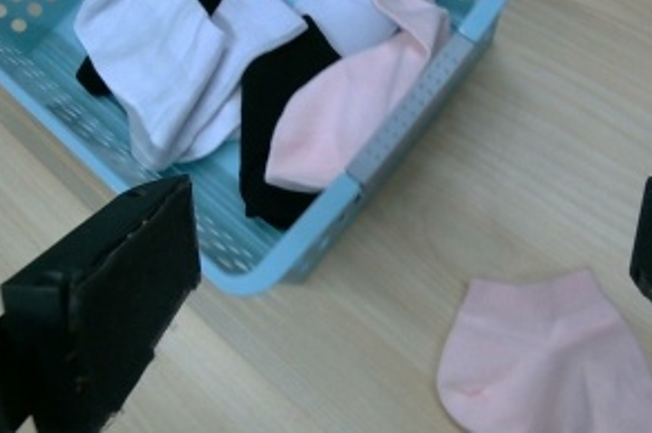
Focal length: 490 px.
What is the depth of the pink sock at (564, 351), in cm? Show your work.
Actual size ≈ 9.4 cm
Opposite edges: (445, 351), (639, 351)
Size in pixels = 639 - 445 = 194 px
Distance from the camera = focal length · actual size / size in pixels = 490 · 9.4 / 194 = 23.7 cm
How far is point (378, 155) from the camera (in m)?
0.197
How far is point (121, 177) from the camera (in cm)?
21.5
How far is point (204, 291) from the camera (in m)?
0.272
